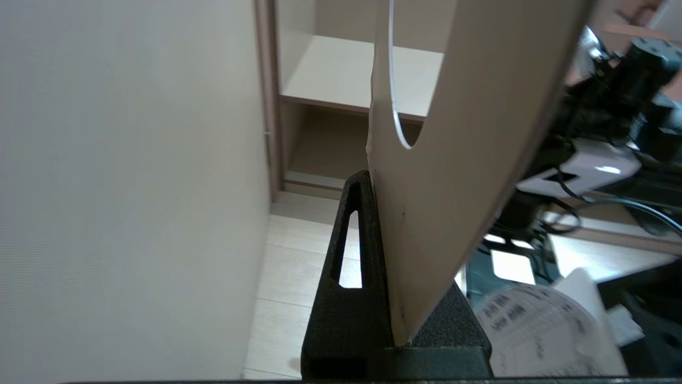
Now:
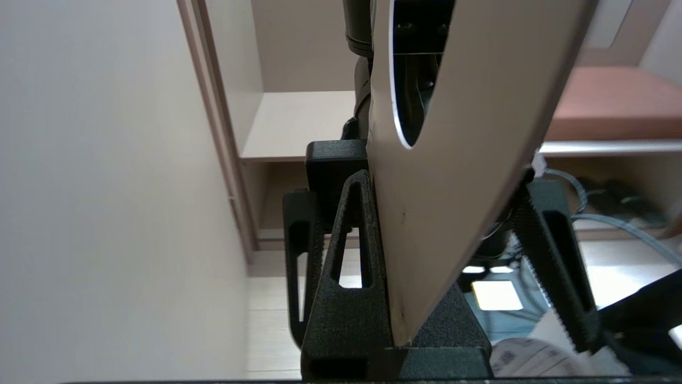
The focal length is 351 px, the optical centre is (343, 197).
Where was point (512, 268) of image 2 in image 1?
[533, 244]
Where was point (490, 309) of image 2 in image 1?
[505, 278]
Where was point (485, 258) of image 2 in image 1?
[509, 230]
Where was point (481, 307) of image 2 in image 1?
[497, 275]
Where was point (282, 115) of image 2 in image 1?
[329, 61]
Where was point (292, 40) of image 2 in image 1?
out of view
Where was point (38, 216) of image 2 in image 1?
[99, 96]
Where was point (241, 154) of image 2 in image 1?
[282, 92]
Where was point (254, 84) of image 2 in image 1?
[306, 25]
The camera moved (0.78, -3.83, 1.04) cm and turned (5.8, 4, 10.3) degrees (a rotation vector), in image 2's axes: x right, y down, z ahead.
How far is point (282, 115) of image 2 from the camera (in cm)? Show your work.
Match in image 1: (329, 61)
Lens distortion: small
Corrected for the turn = (329, 61) rotated by (-5.8, -4, -10.3) degrees = (285, 106)
Parallax in y = 106 - 115 = -9 px, too small to triangulate
Depth by eye ≈ 128.3 cm
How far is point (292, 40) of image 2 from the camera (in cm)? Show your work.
Match in image 1: out of view, so can't triangulate
Depth by eye ≈ 132.2 cm
